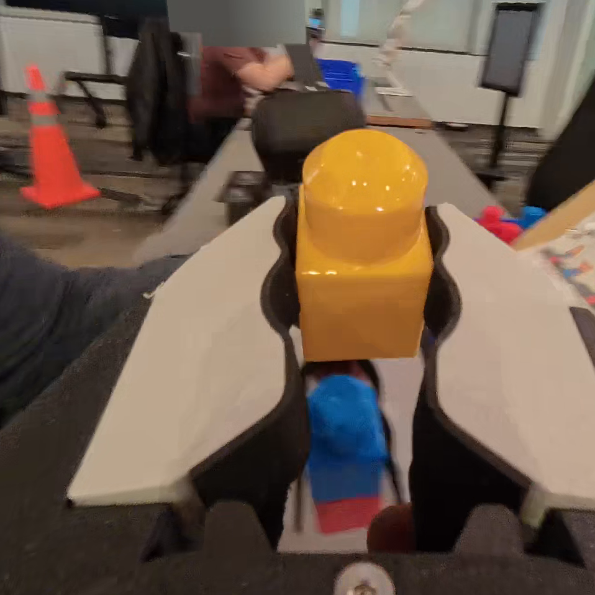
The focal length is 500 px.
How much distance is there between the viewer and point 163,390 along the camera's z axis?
8.0 centimetres

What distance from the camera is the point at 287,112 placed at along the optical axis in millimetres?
182

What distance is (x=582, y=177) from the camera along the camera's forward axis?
4.231ft

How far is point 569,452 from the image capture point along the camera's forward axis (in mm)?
65

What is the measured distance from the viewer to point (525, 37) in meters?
1.625

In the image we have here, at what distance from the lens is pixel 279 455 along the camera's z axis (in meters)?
0.074
